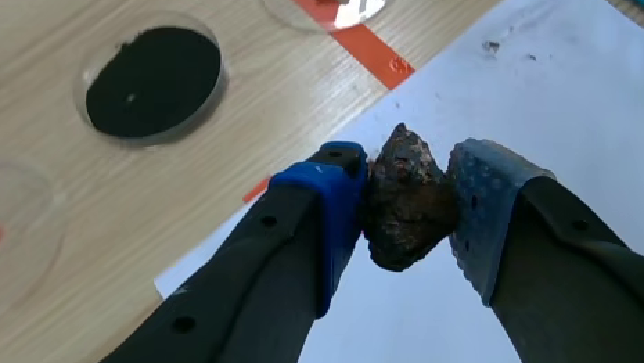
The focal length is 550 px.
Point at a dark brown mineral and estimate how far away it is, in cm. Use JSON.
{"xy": [406, 216], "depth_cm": 13.9}
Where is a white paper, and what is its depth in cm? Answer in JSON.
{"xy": [575, 101], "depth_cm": 29.8}
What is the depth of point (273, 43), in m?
0.329
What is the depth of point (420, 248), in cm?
14.2
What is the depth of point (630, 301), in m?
0.081
